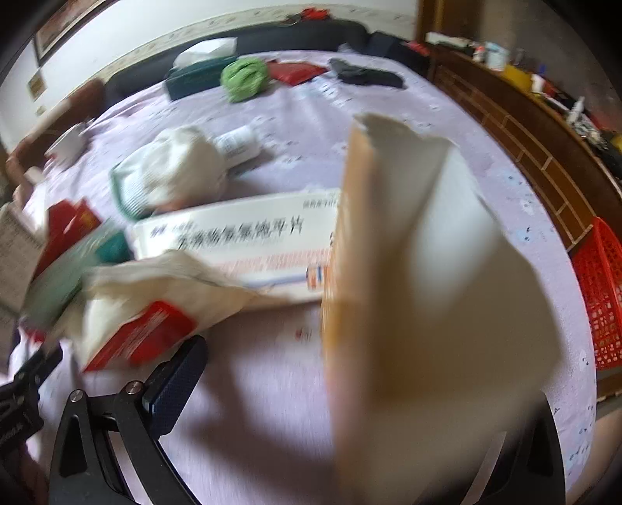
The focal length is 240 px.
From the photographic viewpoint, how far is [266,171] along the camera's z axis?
0.586ft

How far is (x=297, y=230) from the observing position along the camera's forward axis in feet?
0.364

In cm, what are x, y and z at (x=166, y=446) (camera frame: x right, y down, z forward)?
(-7.4, 9.5, 8.3)

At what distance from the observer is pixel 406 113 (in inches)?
9.48

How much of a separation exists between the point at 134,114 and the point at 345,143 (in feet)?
1.470

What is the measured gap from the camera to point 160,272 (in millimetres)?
77

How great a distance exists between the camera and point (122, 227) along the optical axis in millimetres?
157

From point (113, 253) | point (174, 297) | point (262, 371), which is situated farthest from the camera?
point (113, 253)

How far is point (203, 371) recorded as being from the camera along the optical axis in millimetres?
106

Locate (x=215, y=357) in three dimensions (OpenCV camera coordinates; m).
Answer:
(-0.046, 0.046, 0.110)

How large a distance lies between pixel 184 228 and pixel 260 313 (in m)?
0.060

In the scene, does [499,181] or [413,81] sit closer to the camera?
[499,181]

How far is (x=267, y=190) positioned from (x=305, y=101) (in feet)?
0.591

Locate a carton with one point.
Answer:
[428, 291]

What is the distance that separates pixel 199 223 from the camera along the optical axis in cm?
11.0

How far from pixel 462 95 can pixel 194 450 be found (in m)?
1.135

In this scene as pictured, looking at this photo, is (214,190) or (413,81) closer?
(214,190)

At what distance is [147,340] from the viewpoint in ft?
0.265
